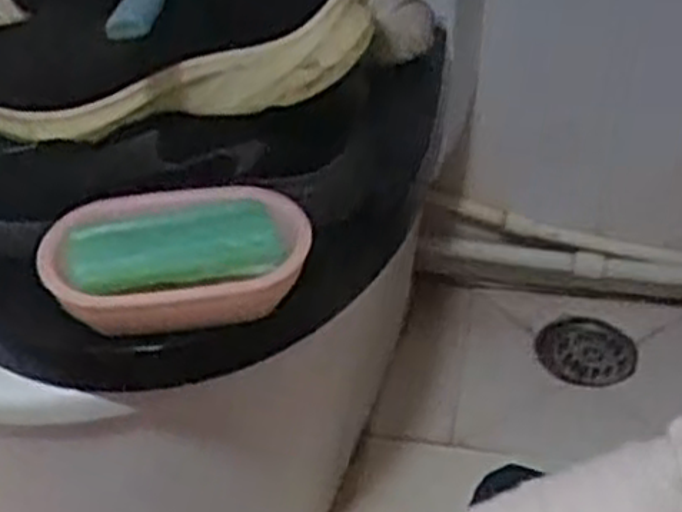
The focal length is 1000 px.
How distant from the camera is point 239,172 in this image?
0.61 metres

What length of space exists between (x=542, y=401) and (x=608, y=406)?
8.6cm

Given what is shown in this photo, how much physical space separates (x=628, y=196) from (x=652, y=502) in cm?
138.3

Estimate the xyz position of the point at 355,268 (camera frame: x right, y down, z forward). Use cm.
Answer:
(1.0, 0.8, 67.0)

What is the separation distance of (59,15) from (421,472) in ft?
2.18

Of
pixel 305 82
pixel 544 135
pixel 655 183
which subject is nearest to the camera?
pixel 305 82

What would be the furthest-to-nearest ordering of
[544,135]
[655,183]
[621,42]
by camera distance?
1. [655,183]
2. [544,135]
3. [621,42]

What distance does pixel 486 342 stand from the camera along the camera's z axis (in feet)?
4.18

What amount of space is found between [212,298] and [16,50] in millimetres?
281

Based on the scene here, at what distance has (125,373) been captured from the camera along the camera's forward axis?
22.77 inches

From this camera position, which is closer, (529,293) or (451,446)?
(451,446)

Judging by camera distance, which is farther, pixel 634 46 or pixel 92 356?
pixel 634 46

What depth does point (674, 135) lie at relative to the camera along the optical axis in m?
1.53

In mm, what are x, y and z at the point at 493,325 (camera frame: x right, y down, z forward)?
(198, 90, 1289)

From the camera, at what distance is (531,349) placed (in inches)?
50.47

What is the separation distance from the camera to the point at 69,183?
0.59 m

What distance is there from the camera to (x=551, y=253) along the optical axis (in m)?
1.26

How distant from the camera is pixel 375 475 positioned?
111.5 cm

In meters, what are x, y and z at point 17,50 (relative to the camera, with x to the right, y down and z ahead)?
(-0.224, -0.142, 0.708)

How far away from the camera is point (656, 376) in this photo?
124.7cm

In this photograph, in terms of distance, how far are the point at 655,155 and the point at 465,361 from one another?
55.2cm

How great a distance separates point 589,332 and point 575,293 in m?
0.05

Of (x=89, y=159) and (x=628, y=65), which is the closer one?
(x=89, y=159)
